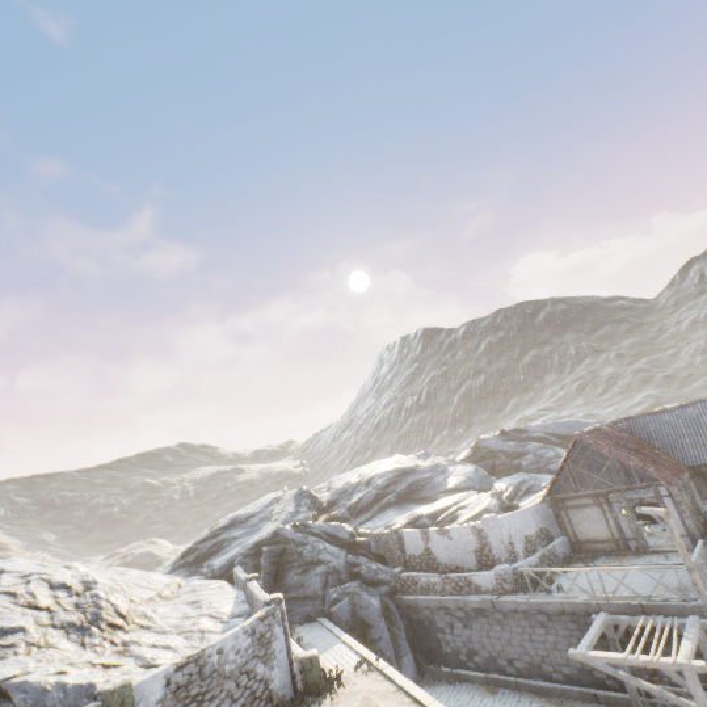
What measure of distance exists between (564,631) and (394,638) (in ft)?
27.1

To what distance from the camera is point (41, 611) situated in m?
16.8

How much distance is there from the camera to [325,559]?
24.5m

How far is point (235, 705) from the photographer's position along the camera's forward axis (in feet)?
42.8

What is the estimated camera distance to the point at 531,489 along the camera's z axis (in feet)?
113

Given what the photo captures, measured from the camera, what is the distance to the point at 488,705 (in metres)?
18.4

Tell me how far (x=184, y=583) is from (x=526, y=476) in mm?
27309

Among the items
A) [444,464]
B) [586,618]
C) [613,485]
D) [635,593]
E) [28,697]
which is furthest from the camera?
[444,464]

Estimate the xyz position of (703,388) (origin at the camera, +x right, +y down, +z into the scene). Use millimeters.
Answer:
(53235, 5353, 67582)

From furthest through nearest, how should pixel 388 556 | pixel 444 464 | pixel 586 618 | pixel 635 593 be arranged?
1. pixel 444 464
2. pixel 388 556
3. pixel 586 618
4. pixel 635 593

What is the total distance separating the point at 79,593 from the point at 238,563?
31.6 ft

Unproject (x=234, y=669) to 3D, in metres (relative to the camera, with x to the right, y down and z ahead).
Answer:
(-3.77, 9.83, 13.39)

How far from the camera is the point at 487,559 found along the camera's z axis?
21.7 m

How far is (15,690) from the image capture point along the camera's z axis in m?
11.2

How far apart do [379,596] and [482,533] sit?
675cm

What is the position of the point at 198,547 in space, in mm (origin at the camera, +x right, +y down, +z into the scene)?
(-12233, 15197, 33041)

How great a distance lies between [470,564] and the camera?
2229 centimetres

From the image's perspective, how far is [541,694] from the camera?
1830 centimetres

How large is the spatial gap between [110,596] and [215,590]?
18.8ft

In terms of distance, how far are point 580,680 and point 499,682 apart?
138 inches

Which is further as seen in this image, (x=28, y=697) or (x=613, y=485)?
(x=613, y=485)

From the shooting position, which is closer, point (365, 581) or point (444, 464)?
point (365, 581)

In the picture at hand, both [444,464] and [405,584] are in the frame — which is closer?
[405,584]
